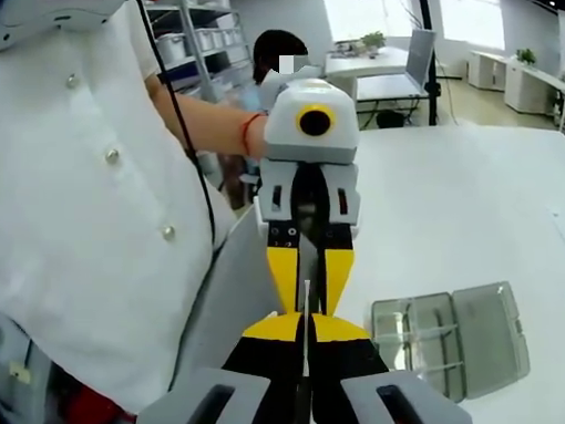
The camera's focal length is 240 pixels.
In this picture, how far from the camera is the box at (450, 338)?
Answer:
Approximately 223 mm
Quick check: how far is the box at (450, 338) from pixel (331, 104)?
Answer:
Approximately 323 mm
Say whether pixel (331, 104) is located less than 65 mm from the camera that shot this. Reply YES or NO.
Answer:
NO
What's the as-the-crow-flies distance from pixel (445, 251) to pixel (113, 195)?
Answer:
Approximately 471 mm
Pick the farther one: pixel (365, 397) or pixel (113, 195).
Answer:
Pixel (113, 195)
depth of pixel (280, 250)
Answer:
Approximately 153 mm
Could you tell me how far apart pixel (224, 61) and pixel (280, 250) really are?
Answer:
Approximately 3098 mm
